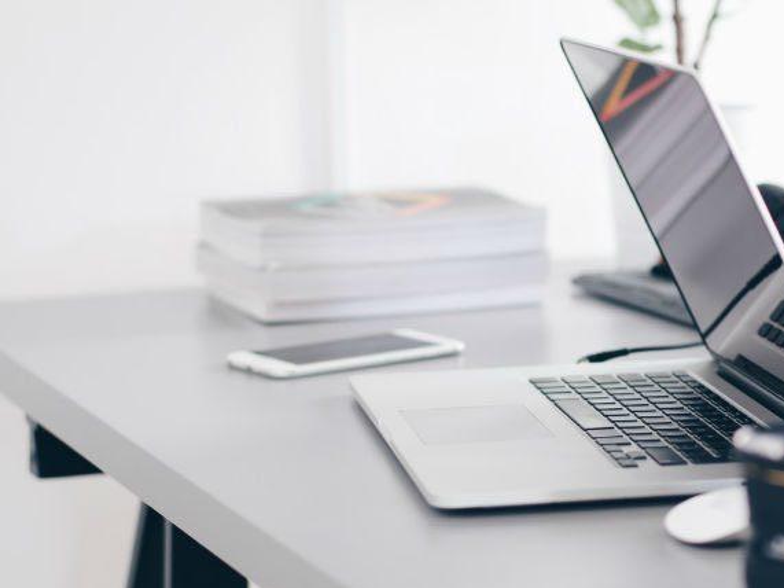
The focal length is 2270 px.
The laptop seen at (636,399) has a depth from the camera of 1.19 m.
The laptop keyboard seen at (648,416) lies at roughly 1.15 m from the camera.
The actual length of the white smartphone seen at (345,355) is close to 0.14 m.
